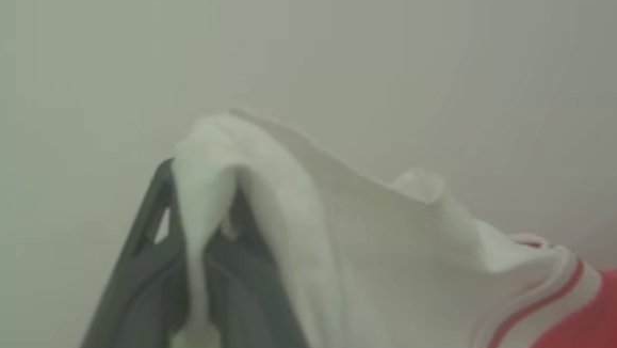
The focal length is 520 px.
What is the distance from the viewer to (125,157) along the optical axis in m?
0.256

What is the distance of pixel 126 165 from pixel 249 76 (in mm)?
79

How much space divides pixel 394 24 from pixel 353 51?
34 mm

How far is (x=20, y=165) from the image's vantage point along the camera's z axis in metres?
0.246

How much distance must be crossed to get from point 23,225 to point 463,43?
281 mm

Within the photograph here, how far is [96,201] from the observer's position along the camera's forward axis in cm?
26.1

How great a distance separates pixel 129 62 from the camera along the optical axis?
0.816 ft

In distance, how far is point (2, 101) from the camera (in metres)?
0.236

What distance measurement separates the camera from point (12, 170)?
0.245m

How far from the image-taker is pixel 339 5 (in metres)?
0.300

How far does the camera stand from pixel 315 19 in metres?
0.293

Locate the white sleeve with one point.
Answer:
(370, 248)

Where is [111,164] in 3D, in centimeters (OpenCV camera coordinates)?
(-10.0, -0.4, 25.5)

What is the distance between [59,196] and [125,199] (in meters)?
0.034

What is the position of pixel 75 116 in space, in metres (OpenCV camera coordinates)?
(-0.116, -0.028, 0.246)
